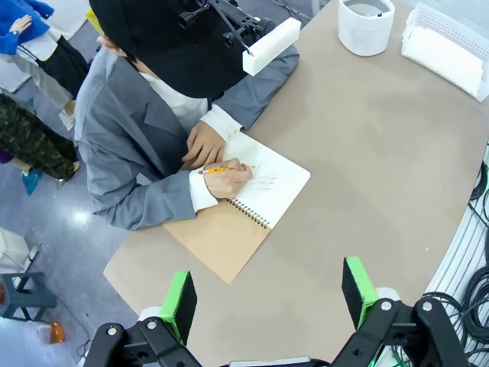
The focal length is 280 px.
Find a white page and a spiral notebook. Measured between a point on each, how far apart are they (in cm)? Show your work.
White page: pixel (279, 180), depth ≈ 57.6 cm
Spiral notebook: pixel (228, 231), depth ≈ 56.7 cm
Difference across the image ≈ 15.1 cm
Depth difference = 57.6 - 56.7 = 0.9 cm
Straight-line distance = √(difference across the image² + depth difference²) = √(15.1² + 0.9²) = 15.1 cm
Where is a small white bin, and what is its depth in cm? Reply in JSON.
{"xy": [423, 18], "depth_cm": 59.6}
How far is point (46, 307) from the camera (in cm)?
156.5
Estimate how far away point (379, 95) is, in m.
0.584
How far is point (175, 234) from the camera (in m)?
0.591
